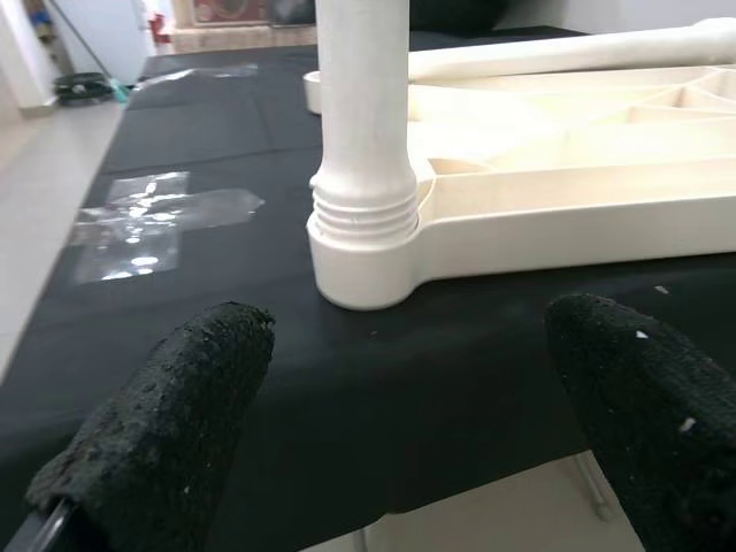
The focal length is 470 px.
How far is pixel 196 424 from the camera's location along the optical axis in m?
0.065

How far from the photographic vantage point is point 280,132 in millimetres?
399

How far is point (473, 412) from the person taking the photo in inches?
7.84

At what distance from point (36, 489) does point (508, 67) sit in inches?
16.75

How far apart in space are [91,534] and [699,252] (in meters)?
0.255

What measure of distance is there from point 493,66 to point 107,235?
0.322 meters

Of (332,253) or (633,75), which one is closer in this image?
(332,253)

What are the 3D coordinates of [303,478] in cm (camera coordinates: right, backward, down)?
(-2.8, -19.0, 8.2)

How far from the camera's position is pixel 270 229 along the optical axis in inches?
10.34

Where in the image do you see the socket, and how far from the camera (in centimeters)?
(362, 246), 18.5 centimeters

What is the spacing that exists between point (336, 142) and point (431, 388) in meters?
0.103

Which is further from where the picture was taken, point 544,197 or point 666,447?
point 544,197

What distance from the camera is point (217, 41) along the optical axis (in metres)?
0.907

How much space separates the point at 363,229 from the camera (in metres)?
0.182

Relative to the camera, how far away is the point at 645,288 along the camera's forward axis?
20.7cm

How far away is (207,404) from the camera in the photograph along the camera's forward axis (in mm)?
68

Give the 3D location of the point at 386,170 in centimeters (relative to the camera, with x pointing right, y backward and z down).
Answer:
(0.6, -17.5, -4.0)
